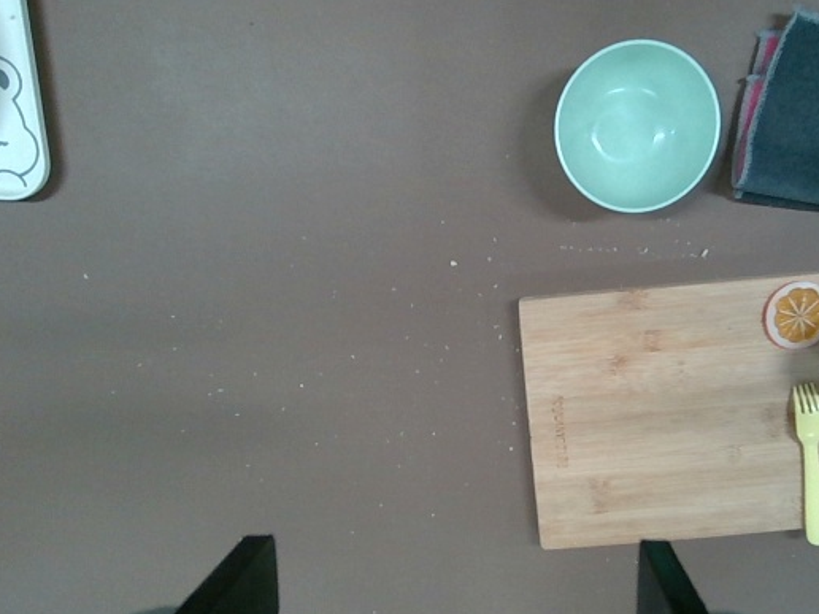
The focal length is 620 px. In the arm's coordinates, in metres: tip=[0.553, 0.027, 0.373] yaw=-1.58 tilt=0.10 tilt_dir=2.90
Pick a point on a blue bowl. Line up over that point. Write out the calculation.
Blue bowl: at (638, 122)
Where the gripper would land: (497, 307)
Gap right in the picture ~ 0.113 m
Gap up in the picture ~ 0.149 m
Picture right, in the arm's axes = (cos(yaw), sin(yaw)) = (cos(-1.58), sin(-1.58)) = (-0.009, -1.000)
Picture up, in the arm's axes = (-sin(yaw), cos(yaw)) = (1.000, -0.009)
Move = gap right * picture right + gap up * picture up = 0.113 * (-0.009, -1.000) + 0.149 * (1.000, -0.009) = (0.148, -0.114) m
New position = tip + move = (0.553, 0.027) + (0.148, -0.114) = (0.701, -0.087) m
Distance to move = sqrt(0.148**2 + (-0.114)**2) = 0.187 m
Lined up before the move (within 0.02 m)? 0.187 >= 0.02, so no
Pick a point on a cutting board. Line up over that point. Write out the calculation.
Cutting board: at (656, 387)
Where the gripper would land: (497, 307)
Gap right in the picture ~ 0.137 m
Gap up in the picture ~ -0.069 m
Picture right, in the arm's axes = (cos(yaw), sin(yaw)) = (cos(-1.58), sin(-1.58)) = (-0.009, -1.000)
Picture up, in the arm's axes = (-sin(yaw), cos(yaw)) = (1.000, -0.009)
Move = gap right * picture right + gap up * picture up = 0.137 * (-0.009, -1.000) + (-0.069) * (1.000, -0.009) = (-0.070, -0.136) m
New position = tip + move = (0.553, 0.027) + (-0.070, -0.136) = (0.483, -0.109) m
Distance to move = sqrt((-0.070)**2 + (-0.136)**2) = 0.153 m
Lined up before the move (within 0.02 m)? 0.153 >= 0.02, so no
